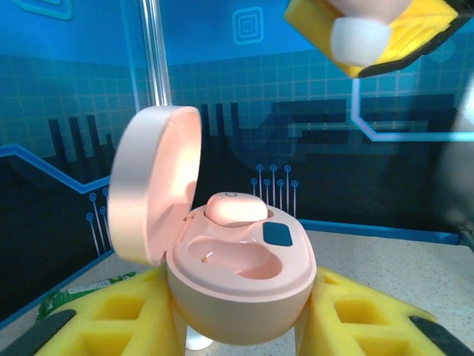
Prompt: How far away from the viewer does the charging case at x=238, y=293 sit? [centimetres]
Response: 6.0 centimetres

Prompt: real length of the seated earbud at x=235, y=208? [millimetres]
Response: 21 millimetres

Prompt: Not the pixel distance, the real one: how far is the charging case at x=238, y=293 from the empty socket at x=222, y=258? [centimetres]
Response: 1.8 centimetres

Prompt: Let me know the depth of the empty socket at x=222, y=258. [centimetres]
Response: 7.7 centimetres

